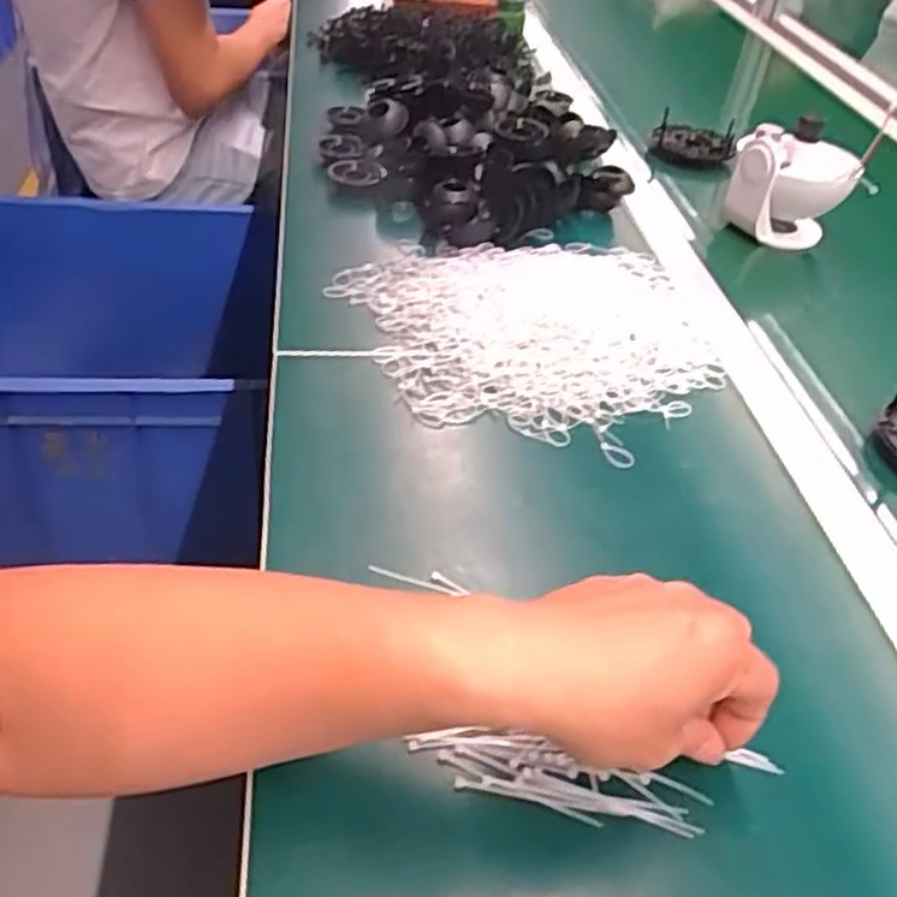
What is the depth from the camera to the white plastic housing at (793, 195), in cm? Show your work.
Opposite edges: (736, 143), (858, 183)
True span across the view: about 12.7 cm
Span in the image = sqrt((858 - 736)^2 + (183 - 143)^2) = 128 px
Focal length: about 870 px
Distance from the camera = focal length * true span / span in the image = 870 * 12.7 / 128 = 86.3 cm
